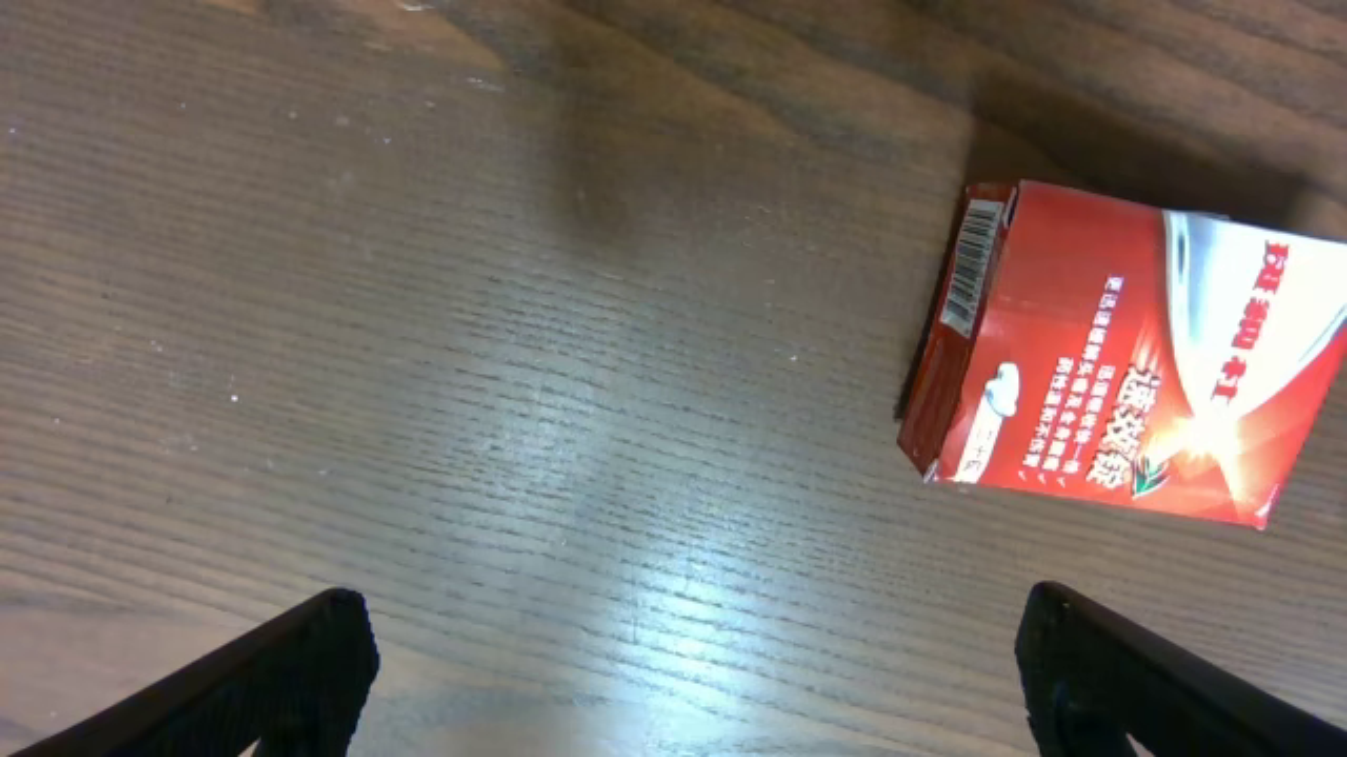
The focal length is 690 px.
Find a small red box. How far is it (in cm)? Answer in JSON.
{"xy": [1139, 343], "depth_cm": 15.0}
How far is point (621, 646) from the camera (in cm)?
21.7
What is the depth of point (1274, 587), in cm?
20.8
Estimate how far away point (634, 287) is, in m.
0.18
